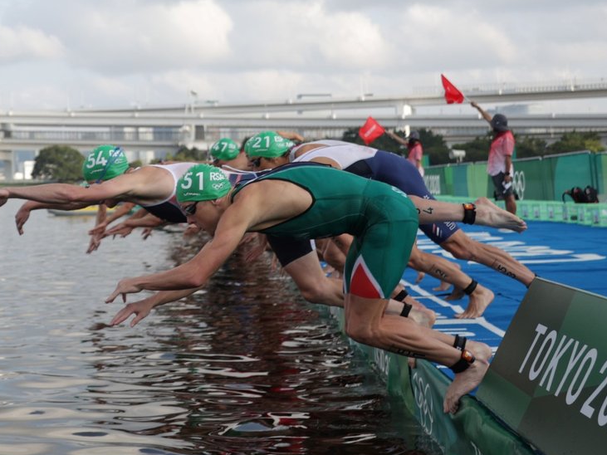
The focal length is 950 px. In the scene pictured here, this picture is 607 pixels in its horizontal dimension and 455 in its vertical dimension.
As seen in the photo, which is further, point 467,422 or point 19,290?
point 19,290

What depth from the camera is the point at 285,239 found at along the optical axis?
7233 millimetres

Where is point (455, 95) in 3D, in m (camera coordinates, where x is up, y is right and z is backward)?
(3.40, 3.92, -24.39)

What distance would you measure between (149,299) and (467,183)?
29.1 metres

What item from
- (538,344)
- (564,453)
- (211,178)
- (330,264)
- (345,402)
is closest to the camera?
(564,453)

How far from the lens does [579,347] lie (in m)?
4.25

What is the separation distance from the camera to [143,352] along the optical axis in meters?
9.79

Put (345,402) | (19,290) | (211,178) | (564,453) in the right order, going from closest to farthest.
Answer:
(564,453), (211,178), (345,402), (19,290)

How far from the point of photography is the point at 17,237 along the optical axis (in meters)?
32.6

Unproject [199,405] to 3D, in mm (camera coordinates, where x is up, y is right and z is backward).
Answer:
(-1366, -794, -7320)

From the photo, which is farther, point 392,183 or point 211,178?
point 392,183

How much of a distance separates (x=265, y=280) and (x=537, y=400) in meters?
12.6

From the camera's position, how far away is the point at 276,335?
1074cm

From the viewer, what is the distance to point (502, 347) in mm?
5398

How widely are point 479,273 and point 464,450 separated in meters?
7.63

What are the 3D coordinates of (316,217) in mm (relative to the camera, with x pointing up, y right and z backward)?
(62, 79, -5662)

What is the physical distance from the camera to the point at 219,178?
620 cm

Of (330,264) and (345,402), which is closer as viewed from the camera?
(345,402)

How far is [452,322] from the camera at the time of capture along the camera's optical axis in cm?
846

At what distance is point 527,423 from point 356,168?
407cm

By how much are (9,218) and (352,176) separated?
51915 millimetres

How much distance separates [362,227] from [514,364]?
129 cm

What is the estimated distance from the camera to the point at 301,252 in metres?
7.51
